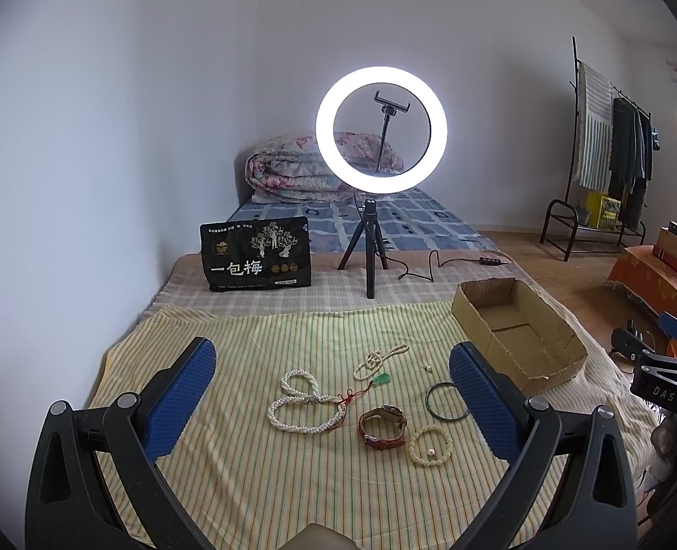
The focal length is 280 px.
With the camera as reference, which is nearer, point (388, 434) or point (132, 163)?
point (388, 434)

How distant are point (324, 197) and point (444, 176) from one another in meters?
0.966

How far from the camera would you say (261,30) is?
3.946 feet

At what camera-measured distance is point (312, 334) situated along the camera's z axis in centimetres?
48.1

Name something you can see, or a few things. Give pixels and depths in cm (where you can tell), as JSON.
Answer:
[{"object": "black printed bag", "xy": [256, 256], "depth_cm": 58.3}, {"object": "yellow striped cloth", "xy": [247, 348], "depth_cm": 44.0}, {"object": "long white bead necklace", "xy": [304, 405]}, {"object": "green pendant", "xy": [382, 379], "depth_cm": 39.5}, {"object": "black bangle", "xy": [442, 401]}, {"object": "brown leather watch", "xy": [383, 428], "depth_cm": 32.3}]

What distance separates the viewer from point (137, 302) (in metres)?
0.480

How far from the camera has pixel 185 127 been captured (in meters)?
0.633

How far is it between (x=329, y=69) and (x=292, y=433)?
179.6cm

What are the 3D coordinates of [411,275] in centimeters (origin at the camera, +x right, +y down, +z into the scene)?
(17.8, 0.2, 67.5)

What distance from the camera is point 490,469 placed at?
0.824ft

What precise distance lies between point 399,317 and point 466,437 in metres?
0.269

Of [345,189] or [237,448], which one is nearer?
[237,448]

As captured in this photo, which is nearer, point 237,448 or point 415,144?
point 237,448

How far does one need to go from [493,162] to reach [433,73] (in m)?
0.769

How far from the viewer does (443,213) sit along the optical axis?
1235 mm

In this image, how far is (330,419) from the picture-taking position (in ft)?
1.081

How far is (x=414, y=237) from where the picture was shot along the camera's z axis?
939 millimetres

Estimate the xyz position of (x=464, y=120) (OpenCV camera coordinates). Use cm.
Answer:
(86.4, -102.5, 156.5)
